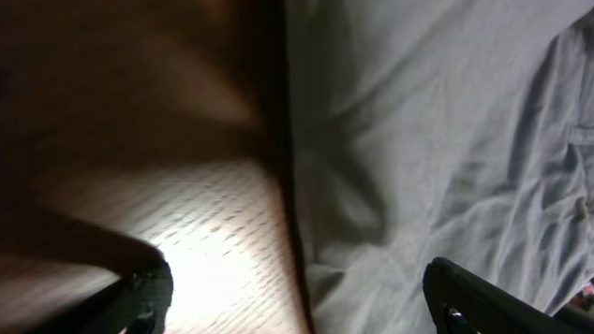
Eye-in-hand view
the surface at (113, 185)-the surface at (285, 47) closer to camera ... the surface at (113, 185)
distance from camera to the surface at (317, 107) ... 11.7 cm
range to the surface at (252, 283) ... 12.2 cm
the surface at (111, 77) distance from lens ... 7.7 cm
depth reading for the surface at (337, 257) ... 14.0 cm
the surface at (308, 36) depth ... 10.8 cm
